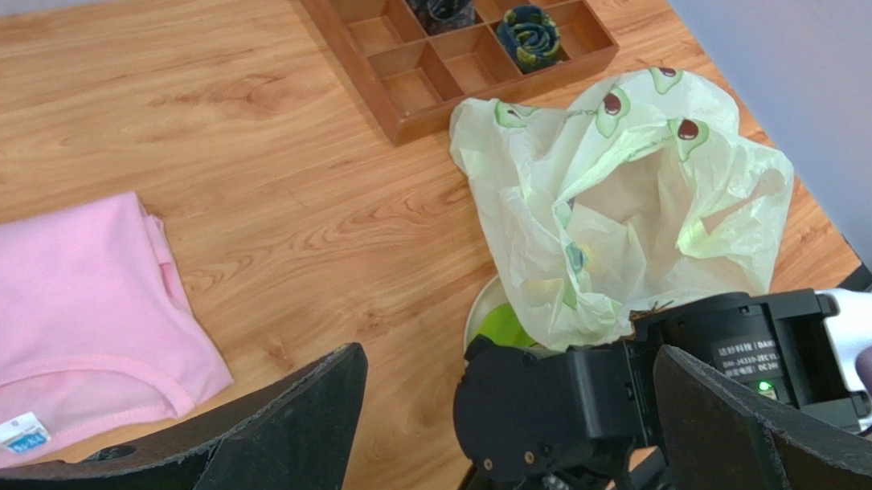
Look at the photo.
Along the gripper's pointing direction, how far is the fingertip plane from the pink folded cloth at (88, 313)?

0.177 m

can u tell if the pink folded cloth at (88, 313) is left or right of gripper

Left

